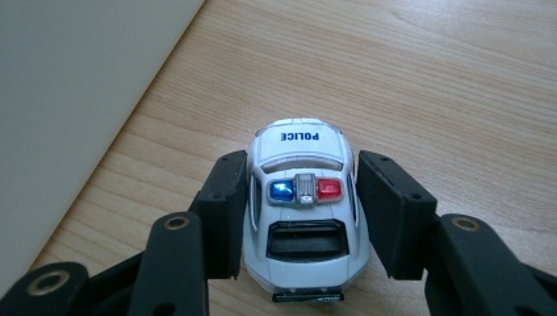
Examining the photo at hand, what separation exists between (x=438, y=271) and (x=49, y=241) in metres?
0.145

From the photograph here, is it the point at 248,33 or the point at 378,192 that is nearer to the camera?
the point at 378,192

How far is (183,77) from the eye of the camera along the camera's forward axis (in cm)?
14.7

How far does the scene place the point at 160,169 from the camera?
5.07 inches

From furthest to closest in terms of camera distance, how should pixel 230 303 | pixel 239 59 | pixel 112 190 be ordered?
pixel 239 59 → pixel 112 190 → pixel 230 303

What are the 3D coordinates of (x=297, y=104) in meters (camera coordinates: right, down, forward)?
(0.009, -0.025, 0.136)

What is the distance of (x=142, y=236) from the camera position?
11.8 cm

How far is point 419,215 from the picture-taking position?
67mm

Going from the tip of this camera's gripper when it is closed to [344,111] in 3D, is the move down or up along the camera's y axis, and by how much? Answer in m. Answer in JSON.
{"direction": "up", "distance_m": 0.028}

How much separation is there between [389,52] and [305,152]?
0.091 metres

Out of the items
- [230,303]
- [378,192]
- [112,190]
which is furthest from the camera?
[112,190]

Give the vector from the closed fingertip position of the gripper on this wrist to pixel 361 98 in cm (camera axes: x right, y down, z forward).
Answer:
(3.1, -3.5, 2.3)

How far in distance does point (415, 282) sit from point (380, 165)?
0.052 m

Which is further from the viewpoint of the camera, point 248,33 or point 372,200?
point 248,33

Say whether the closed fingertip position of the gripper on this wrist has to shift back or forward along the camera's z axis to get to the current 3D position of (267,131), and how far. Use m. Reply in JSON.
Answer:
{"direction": "back", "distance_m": 0.019}

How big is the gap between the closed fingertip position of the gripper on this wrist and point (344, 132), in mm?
32

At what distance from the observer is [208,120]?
137mm

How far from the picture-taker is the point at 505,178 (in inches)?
4.57

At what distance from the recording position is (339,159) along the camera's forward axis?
8.7 centimetres

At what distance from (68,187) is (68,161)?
1.2 cm

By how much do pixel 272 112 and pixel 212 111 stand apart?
0.097 feet

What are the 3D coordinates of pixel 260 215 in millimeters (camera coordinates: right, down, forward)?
(-5, 17, 83)

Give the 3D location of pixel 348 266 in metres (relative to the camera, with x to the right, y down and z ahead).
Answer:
(0.020, 0.030, 0.079)

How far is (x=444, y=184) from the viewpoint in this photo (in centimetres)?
11.7

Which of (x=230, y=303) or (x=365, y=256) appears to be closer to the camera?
(x=365, y=256)

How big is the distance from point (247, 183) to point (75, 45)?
7.7 centimetres

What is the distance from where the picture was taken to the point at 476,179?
117mm
